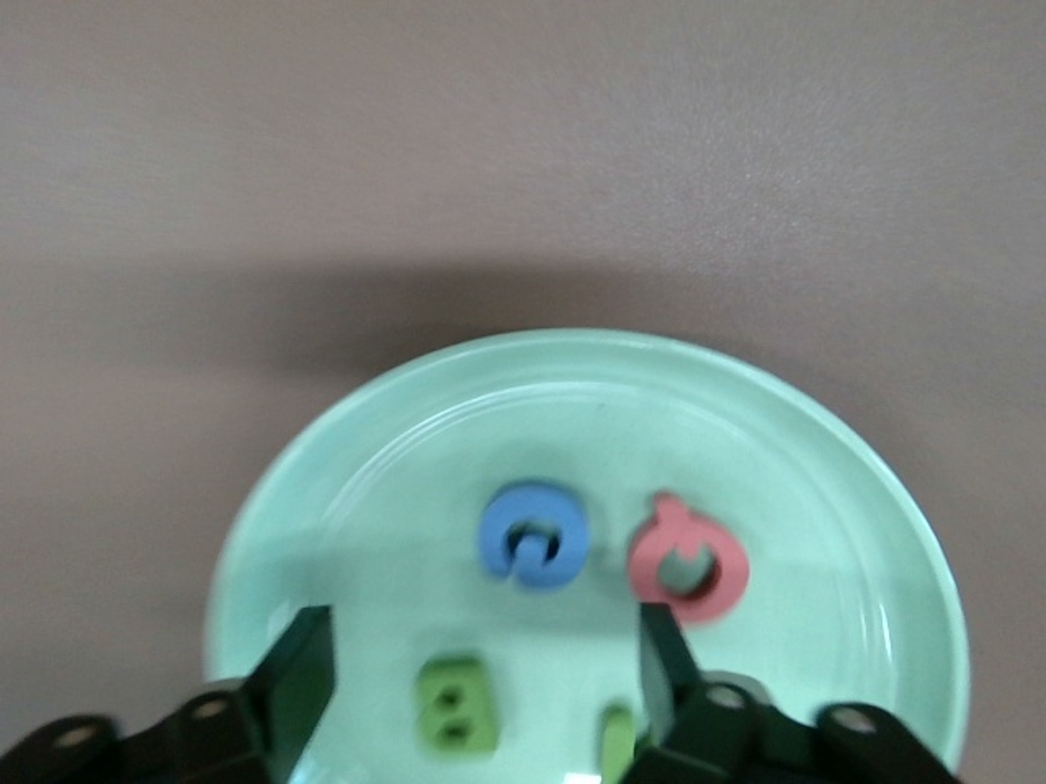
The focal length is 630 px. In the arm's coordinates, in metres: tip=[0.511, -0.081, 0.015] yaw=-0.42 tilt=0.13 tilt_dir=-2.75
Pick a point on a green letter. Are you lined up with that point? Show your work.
Green letter: at (455, 704)
Going straight down, the gripper lands at: (496, 581)
Gap right in the picture ≈ -0.012 m
Gap up in the picture ≈ -0.038 m
Picture right, in the arm's axes = (cos(yaw), sin(yaw)) = (cos(-0.42), sin(-0.42)) = (0.913, -0.408)
Picture up, in the arm's axes = (-sin(yaw), cos(yaw)) = (0.408, 0.913)
Move = gap right * picture right + gap up * picture up = -0.012 * (0.913, -0.408) + (-0.038) * (0.408, 0.913) = (-0.026, -0.030) m
New position = tip + move = (0.511, -0.081) + (-0.026, -0.030) = (0.485, -0.111) m
Length of the move = sqrt((-0.026)^2 + (-0.030)^2) = 0.040 m
Lined up (within 0.02 m)? 0.040 >= 0.02, so no
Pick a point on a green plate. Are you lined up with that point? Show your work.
Green plate: at (587, 409)
Going straight down, the gripper lands at: (496, 581)
Gap right in the picture ≈ 0.027 m
Gap up in the picture ≈ 0.053 m
Picture right, in the arm's axes = (cos(yaw), sin(yaw)) = (cos(-0.42), sin(-0.42)) = (0.913, -0.408)
Picture up, in the arm's axes = (-sin(yaw), cos(yaw)) = (0.408, 0.913)
Move = gap right * picture right + gap up * picture up = 0.027 * (0.913, -0.408) + 0.053 * (0.408, 0.913) = (0.046, 0.037) m
New position = tip + move = (0.511, -0.081) + (0.046, 0.037) = (0.557, -0.044) m
Length of the move = sqrt(0.046^2 + 0.037^2) = 0.059 m
Lined up (within 0.02 m)? 0.059 >= 0.02, so no
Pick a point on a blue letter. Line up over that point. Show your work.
Blue letter: at (528, 534)
Going straight down, the gripper lands at: (496, 581)
Gap right in the picture ≈ 0.011 m
Gap up in the picture ≈ 0.016 m
Picture right, in the arm's axes = (cos(yaw), sin(yaw)) = (cos(-0.42), sin(-0.42)) = (0.913, -0.408)
Picture up, in the arm's axes = (-sin(yaw), cos(yaw)) = (0.408, 0.913)
Move = gap right * picture right + gap up * picture up = 0.011 * (0.913, -0.408) + 0.016 * (0.408, 0.913) = (0.017, 0.010) m
New position = tip + move = (0.511, -0.081) + (0.017, 0.010) = (0.528, -0.071) m
Length of the move = sqrt(0.017^2 + 0.010^2) = 0.01972 m
Lined up already (within 0.02 m)? 0.01972 < 0.02, so yes
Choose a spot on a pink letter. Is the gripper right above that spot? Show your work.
Pink letter: at (692, 559)
Going straight down, the gripper lands at: (496, 581)
Gap right in the picture ≈ 0.056 m
Gap up in the picture ≈ 0.010 m
Picture right, in the arm's axes = (cos(yaw), sin(yaw)) = (cos(-0.42), sin(-0.42)) = (0.913, -0.408)
Picture up, in the arm's axes = (-sin(yaw), cos(yaw)) = (0.408, 0.913)
Move = gap right * picture right + gap up * picture up = 0.056 * (0.913, -0.408) + 0.010 * (0.408, 0.913) = (0.055, -0.014) m
New position = tip + move = (0.511, -0.081) + (0.055, -0.014) = (0.566, -0.095) m
Length of the move = sqrt(0.055^2 + (-0.014)^2) = 0.057 m
Lined up (within 0.02 m)? 0.057 >= 0.02, so no
